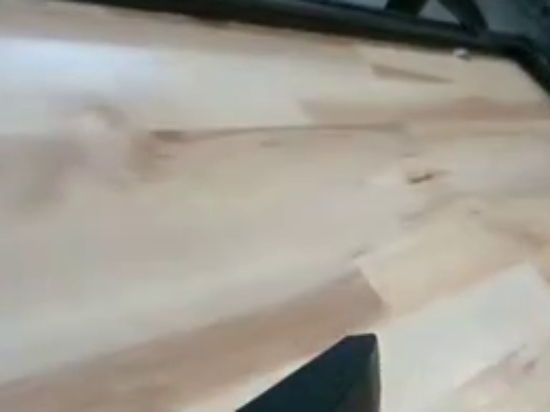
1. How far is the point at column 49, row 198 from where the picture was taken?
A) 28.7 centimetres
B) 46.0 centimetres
A)
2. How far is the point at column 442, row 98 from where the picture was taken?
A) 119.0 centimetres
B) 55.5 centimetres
B)
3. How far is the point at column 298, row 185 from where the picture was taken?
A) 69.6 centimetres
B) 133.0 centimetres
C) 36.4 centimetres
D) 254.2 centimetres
C)
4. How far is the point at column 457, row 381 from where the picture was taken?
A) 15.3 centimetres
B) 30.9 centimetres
B)
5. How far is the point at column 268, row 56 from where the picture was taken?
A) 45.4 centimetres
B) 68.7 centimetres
A)
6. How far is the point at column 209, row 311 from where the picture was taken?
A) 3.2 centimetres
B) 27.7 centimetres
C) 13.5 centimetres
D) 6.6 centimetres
B)
